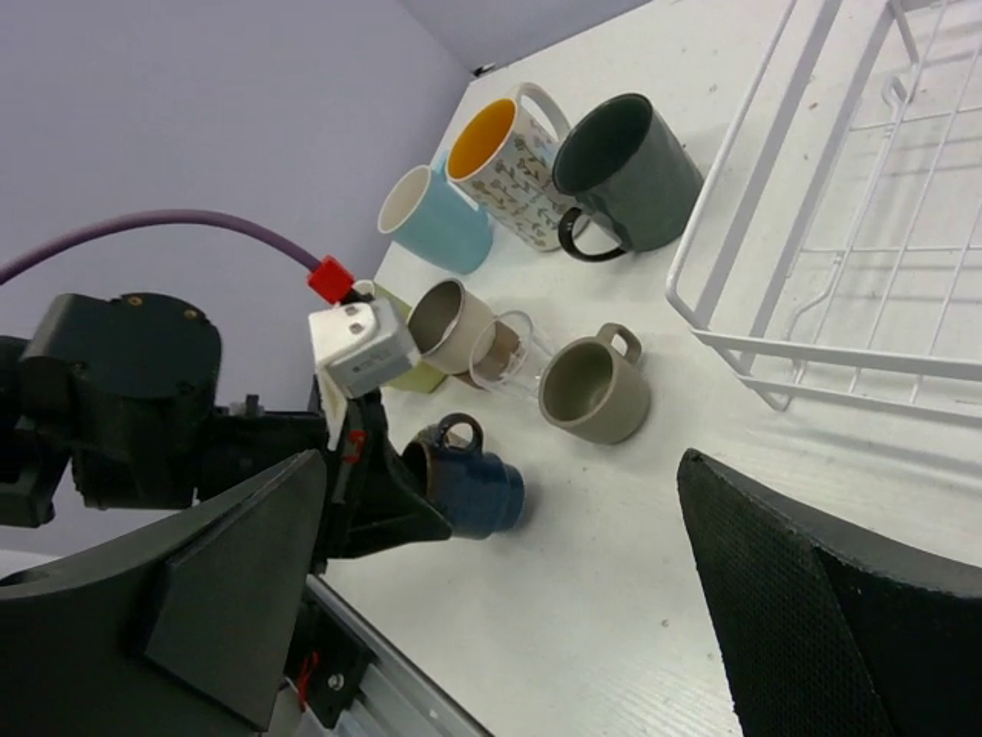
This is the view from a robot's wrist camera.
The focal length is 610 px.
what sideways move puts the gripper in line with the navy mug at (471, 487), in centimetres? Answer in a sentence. Measured left/right from the fingertips, the navy mug at (471, 487) sits 2.0 centimetres to the left.
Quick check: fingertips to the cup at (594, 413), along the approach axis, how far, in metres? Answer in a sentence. Ignoring sideways offset, the cup at (594, 413) is ahead of the fingertips along the approach axis by 0.148 metres.
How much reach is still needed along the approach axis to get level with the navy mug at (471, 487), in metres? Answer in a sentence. Ignoring sideways offset, the navy mug at (471, 487) is ahead of the fingertips along the approach axis by 0.121 metres.
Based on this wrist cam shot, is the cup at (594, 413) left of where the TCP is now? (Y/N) N
